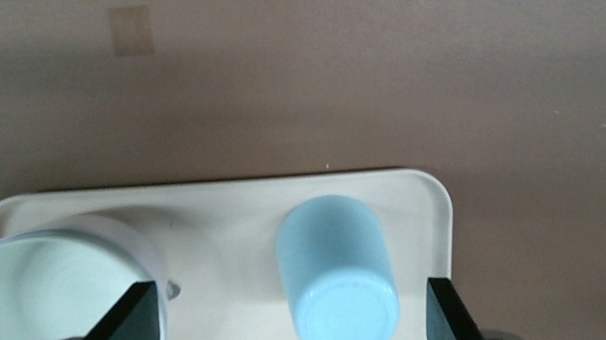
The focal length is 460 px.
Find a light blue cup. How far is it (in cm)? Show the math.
Position in the image: (334, 258)
Edge pixels: (285, 291), (390, 266)
Size in the image = √((390 − 285)² + (291 − 266)²) = 108 px
Actual size ≈ 5.9 cm
Depth = focal length × actual size ÷ size in the image = 460 × 5.9 ÷ 108 = 25.1 cm
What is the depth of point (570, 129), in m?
0.321
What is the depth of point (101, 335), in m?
0.116
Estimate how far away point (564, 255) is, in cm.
34.1
